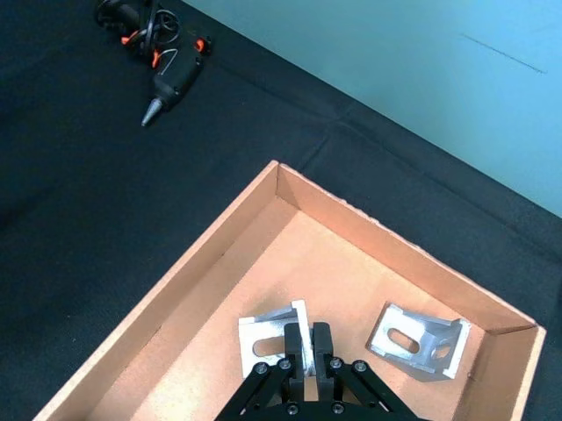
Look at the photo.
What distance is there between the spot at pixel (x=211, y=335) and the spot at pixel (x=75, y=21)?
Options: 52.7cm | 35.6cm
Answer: 35.6cm
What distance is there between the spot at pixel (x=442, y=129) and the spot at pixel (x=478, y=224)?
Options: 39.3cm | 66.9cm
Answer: 39.3cm
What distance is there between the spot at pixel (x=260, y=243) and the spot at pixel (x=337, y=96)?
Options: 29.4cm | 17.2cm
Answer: 17.2cm
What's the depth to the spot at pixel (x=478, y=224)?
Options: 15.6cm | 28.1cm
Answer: 28.1cm
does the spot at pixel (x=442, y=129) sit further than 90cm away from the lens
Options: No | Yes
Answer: No
